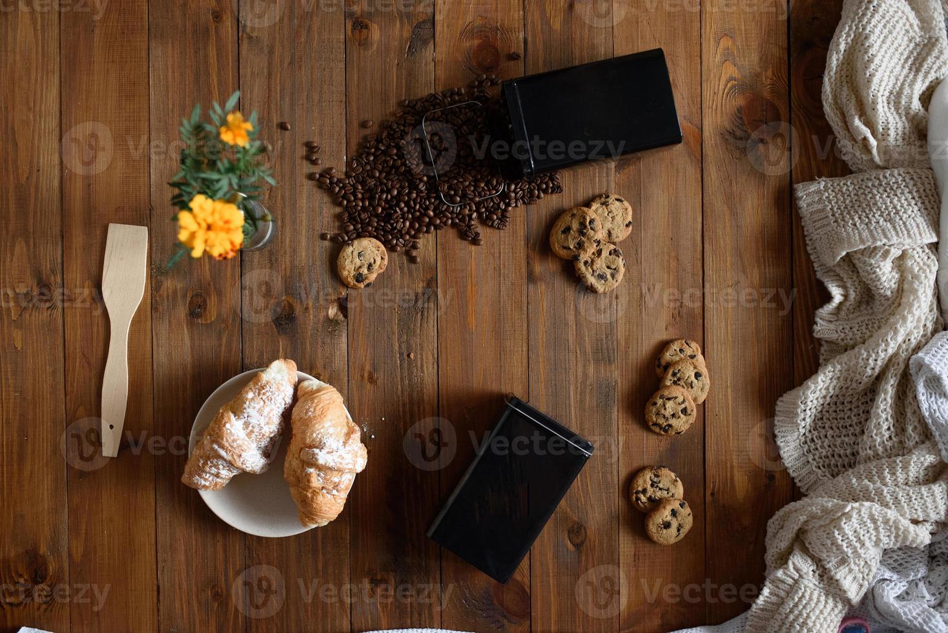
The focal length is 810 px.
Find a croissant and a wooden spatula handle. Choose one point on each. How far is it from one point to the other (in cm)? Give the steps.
Croissant: at (321, 454), depth ≈ 87.0 cm
Wooden spatula handle: at (115, 389), depth ≈ 98.9 cm
Difference in the image plane ≈ 28.2 cm
Depth difference = 98.9 - 87.0 = 11.9 cm
Straight-line distance = √(difference in the image plane² + depth difference²) = √(28.2² + 11.9²) = 30.6 cm
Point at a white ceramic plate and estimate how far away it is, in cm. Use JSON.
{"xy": [247, 488], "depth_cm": 95.7}
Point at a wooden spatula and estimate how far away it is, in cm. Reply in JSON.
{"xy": [121, 320], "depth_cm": 98.7}
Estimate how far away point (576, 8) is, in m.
1.002
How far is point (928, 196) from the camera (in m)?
0.953
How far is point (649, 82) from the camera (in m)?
0.928
